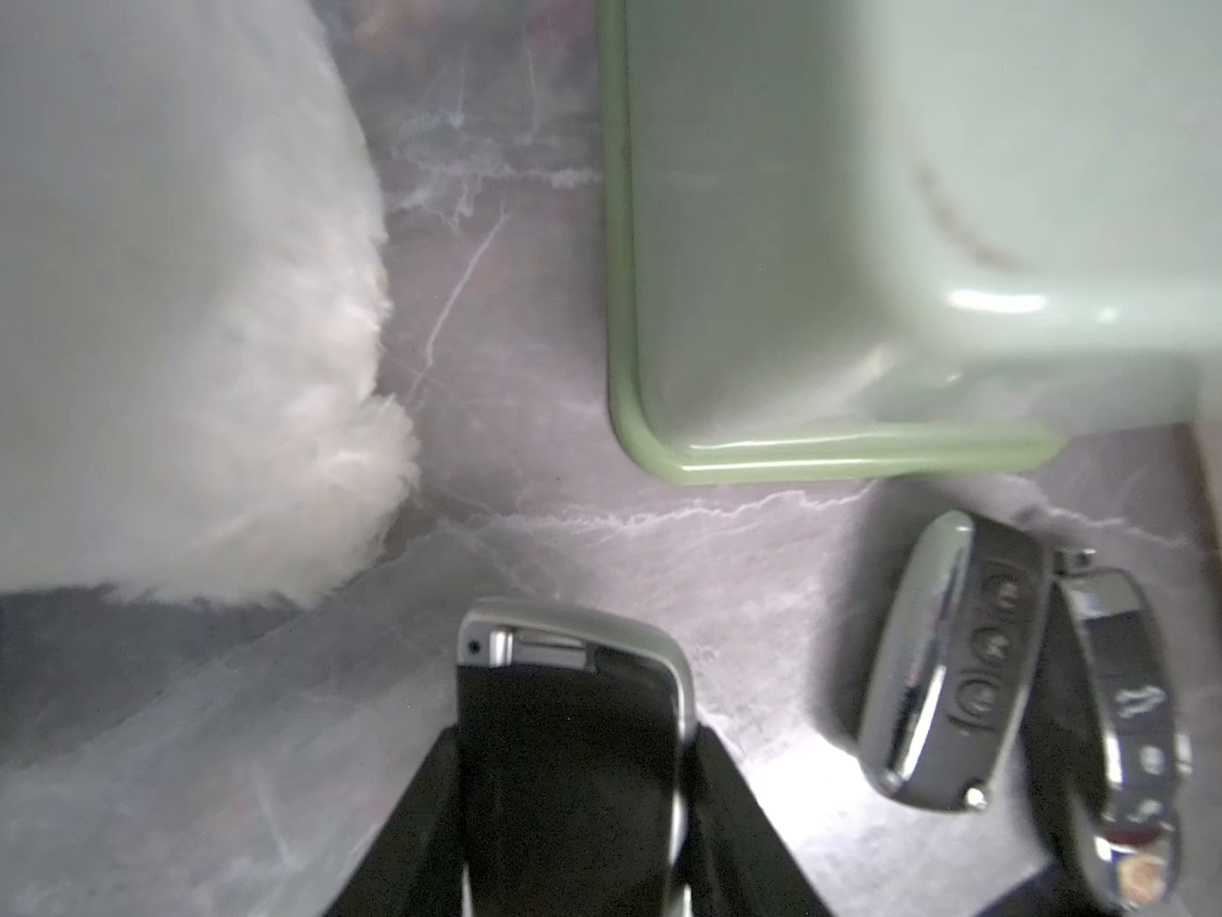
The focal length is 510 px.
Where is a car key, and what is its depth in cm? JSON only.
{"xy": [963, 632], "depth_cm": 11.4}
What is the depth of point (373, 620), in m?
0.13
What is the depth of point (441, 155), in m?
0.13
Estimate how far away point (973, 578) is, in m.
0.12
